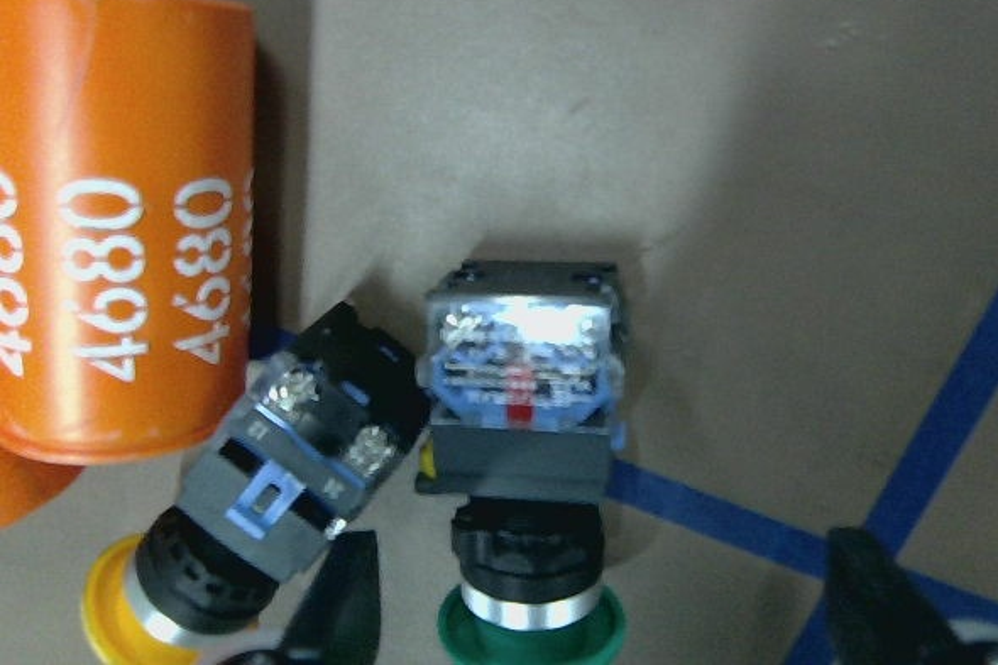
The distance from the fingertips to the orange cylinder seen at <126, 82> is 122 mm.
